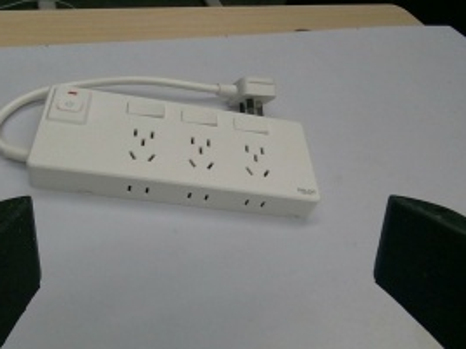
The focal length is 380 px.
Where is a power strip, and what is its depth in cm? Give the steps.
Location: (127, 146)
Edge pixels: (37, 134), (311, 173)
Size in pixels = sqrt((311 - 37)^2 + (173 - 134)^2) = 277 px
Actual size: about 20.6 cm
Depth = focal length * actual size / size in pixels = 380 * 20.6 / 277 = 28.3 cm
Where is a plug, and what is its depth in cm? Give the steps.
Location: (254, 89)
Edge pixels: (236, 93), (273, 98)
Size in pixels = sqrt((273 - 236)^2 + (98 - 93)^2) = 37 px
Actual size: about 3.4 cm
Depth = focal length * actual size / size in pixels = 380 * 3.4 / 37 = 34.9 cm
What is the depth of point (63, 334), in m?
0.217
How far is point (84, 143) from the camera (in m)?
0.270
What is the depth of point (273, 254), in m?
0.275
